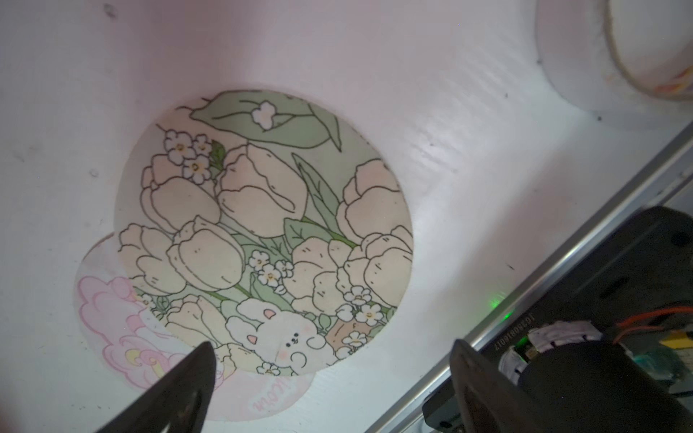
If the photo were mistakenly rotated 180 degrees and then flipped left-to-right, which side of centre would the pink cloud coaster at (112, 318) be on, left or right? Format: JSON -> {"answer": "left"}
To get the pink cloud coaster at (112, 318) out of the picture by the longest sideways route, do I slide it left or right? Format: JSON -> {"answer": "right"}
